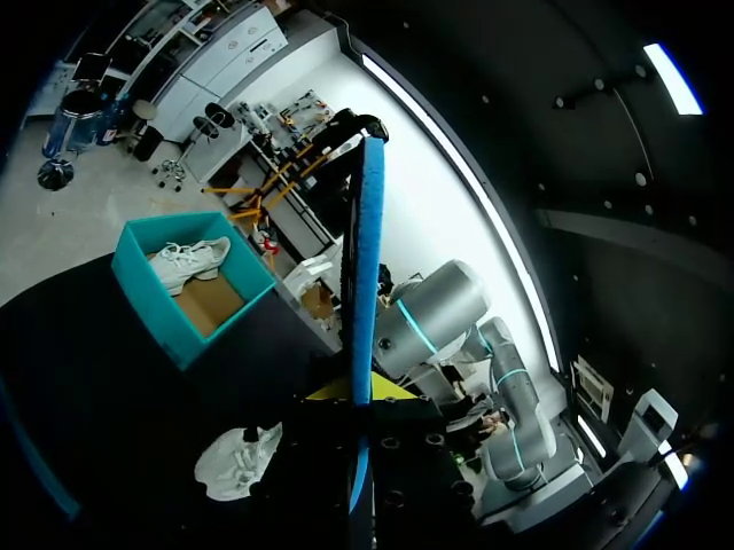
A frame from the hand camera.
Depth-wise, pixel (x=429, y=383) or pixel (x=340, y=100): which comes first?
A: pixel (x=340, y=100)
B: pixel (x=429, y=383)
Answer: A: pixel (x=340, y=100)
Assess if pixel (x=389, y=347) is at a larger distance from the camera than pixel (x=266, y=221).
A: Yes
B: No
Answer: B: No
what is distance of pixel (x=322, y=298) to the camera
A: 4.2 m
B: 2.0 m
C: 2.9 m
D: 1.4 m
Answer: C: 2.9 m
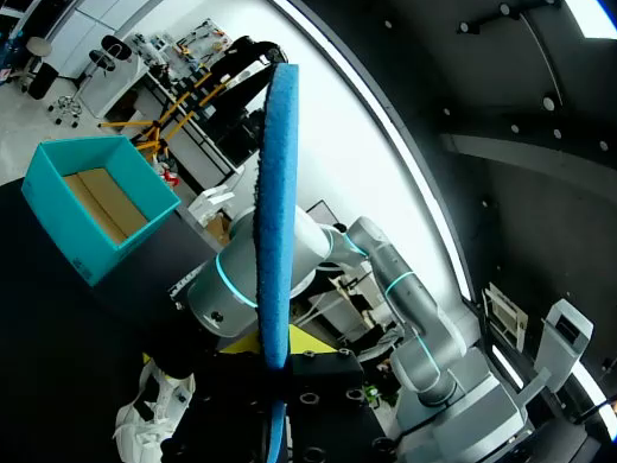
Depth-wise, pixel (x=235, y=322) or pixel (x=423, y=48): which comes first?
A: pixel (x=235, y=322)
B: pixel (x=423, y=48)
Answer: A: pixel (x=235, y=322)
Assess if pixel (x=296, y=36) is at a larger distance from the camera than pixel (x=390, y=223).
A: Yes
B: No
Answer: B: No
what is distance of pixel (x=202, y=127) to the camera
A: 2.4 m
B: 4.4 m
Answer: A: 2.4 m
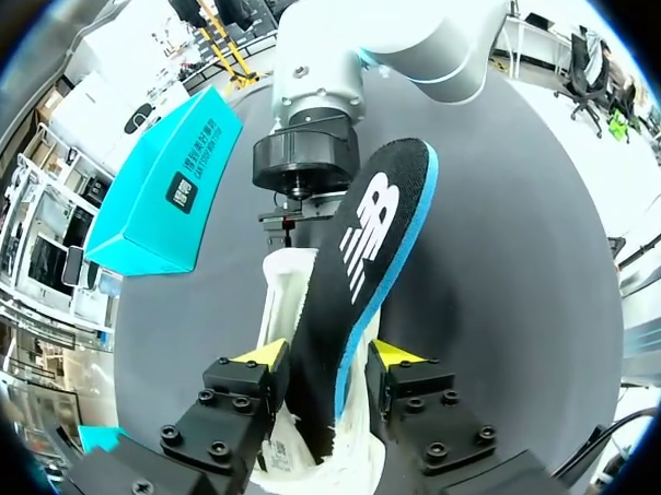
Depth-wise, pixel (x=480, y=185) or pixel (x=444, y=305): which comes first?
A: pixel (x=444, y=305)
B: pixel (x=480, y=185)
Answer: A: pixel (x=444, y=305)
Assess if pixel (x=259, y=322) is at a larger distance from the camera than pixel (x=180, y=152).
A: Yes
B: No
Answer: B: No
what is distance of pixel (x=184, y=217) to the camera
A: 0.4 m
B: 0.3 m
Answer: B: 0.3 m
